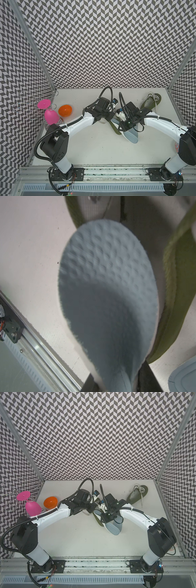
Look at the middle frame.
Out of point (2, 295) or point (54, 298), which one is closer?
point (54, 298)

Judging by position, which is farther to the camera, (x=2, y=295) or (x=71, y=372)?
(x=2, y=295)

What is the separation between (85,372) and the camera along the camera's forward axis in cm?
24.4

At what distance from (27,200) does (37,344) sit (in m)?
0.317

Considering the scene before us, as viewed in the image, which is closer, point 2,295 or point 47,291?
point 47,291

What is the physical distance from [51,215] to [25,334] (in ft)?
0.933

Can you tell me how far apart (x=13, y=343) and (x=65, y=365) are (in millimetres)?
196

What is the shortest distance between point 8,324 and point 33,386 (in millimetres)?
177

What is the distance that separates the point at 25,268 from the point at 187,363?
0.368 meters

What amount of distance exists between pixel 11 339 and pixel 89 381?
1.225 ft

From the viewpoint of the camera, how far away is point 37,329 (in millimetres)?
302

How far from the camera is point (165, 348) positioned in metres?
0.147

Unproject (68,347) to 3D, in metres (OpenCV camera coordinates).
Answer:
(-0.064, 0.113, 0.259)

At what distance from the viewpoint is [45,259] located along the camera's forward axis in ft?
0.864

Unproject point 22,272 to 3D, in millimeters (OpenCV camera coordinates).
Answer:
(-184, -48, 304)

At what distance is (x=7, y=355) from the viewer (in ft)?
1.245

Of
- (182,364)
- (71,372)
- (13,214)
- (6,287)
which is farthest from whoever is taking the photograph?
(6,287)

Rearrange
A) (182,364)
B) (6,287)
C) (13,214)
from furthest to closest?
(6,287) → (13,214) → (182,364)

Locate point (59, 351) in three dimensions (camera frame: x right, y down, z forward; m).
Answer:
(-0.088, 0.125, 0.273)

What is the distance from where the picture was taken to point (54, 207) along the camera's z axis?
0.770 ft

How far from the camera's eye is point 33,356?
32.2 centimetres

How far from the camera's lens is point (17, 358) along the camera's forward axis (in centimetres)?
35.7

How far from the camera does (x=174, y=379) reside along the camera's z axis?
155 mm
